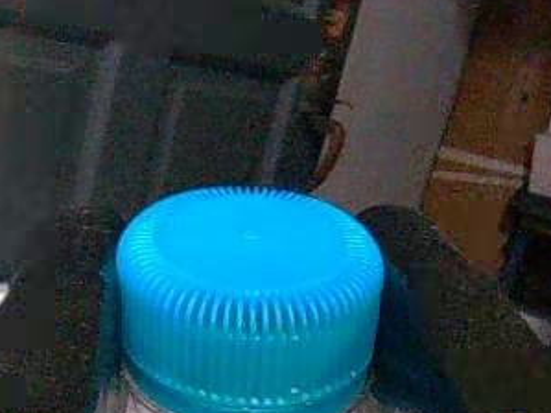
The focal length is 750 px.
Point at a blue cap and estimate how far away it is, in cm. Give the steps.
Pixel: (249, 284)
Edges: (124, 311), (378, 311)
Apparent span = 378 - 124 = 254 px
True span ≈ 2.6 cm
Distance = focal length × true span / apparent span = 750 × 2.6 / 254 = 7.7 cm
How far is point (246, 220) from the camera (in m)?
0.085
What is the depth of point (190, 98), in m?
0.770
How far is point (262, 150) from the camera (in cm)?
89.6
